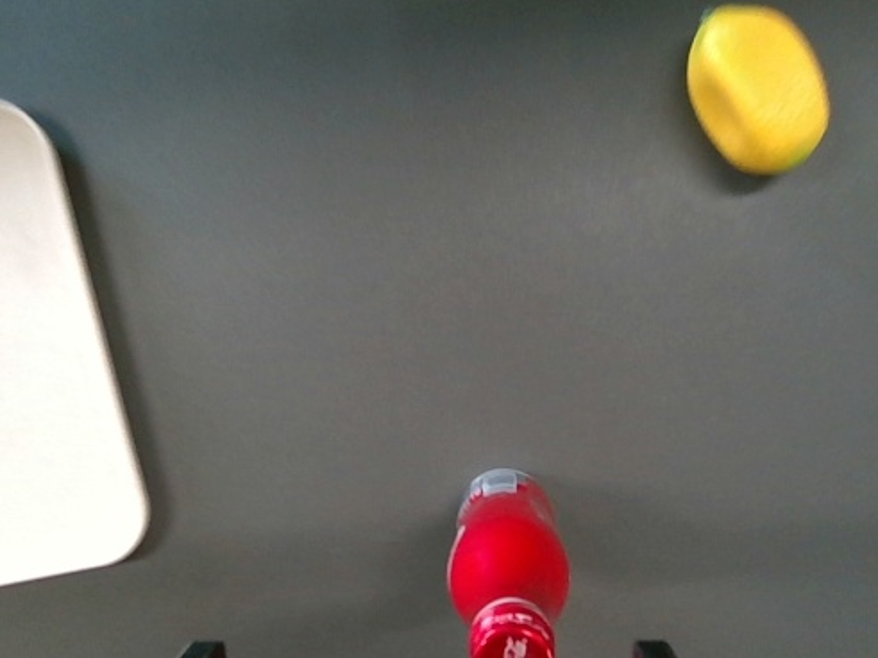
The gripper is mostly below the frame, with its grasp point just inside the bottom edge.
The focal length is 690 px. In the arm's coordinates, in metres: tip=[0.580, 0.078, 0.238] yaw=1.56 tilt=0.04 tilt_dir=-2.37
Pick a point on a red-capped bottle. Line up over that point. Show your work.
Red-capped bottle: pixel (506, 573)
Going straight down, the gripper lands at: (463, 466)
Gap right in the image ~ 0.021 m
Gap up in the image ~ -0.014 m
Image right, in the arm's axes = (cos(yaw), sin(yaw)) = (cos(1.56), sin(1.56)) = (0.011, 1.000)
Image up, in the arm's axes = (-sin(yaw), cos(yaw)) = (-1.000, 0.011)
Move = gap right * image right + gap up * image up = 0.021 * (0.011, 1.000) + (-0.014) * (-1.000, 0.011) = (0.014, 0.021) m
Goal = tip + move = (0.580, 0.078) + (0.014, 0.021) = (0.594, 0.099) m
Distance to move = sqrt(0.014**2 + 0.021**2) = 0.025 m
Lined up to begin with (within 0.02 m)? 0.025 >= 0.02, so no
